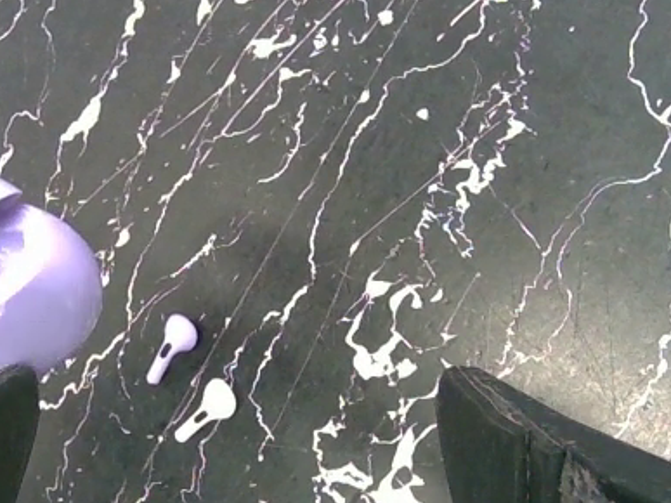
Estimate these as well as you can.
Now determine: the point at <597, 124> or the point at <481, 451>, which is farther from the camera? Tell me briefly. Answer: My answer is the point at <597, 124>.
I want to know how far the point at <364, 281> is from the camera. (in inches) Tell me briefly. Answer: Close to 10.9 in.
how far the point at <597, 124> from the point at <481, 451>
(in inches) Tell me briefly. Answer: Around 7.2 in.
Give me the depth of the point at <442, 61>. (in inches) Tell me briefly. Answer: 11.4 in.
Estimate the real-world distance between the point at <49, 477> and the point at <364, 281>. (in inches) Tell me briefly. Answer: It comes to 6.8 in.
